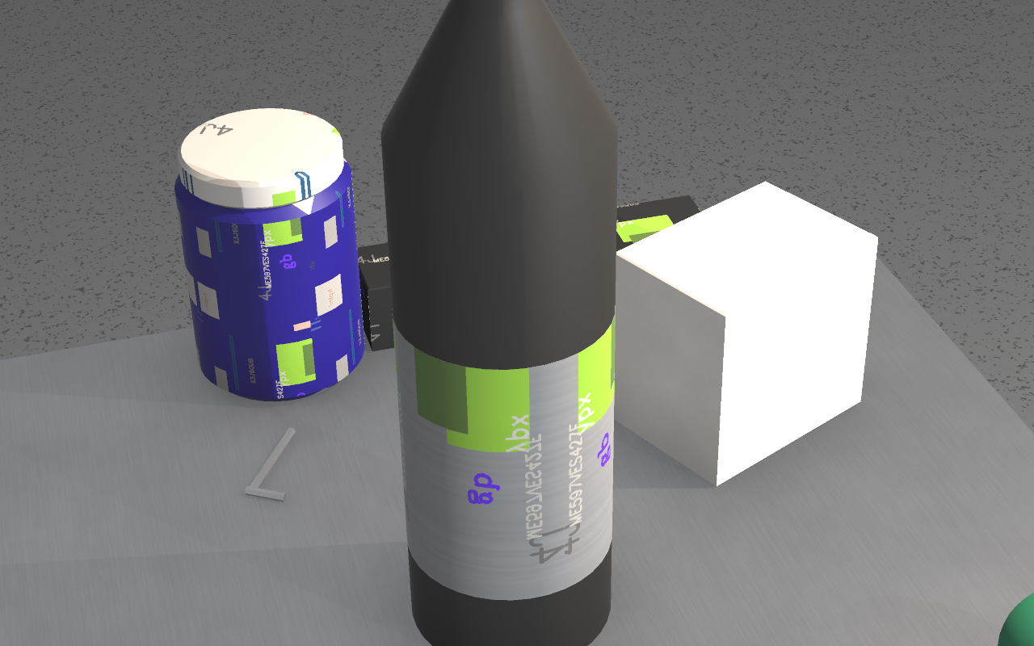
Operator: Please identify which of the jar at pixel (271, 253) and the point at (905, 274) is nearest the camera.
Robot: Going with the jar at pixel (271, 253).
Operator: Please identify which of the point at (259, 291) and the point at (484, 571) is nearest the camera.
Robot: Going with the point at (484, 571).
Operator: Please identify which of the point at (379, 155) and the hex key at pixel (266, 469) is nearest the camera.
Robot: Going with the hex key at pixel (266, 469).
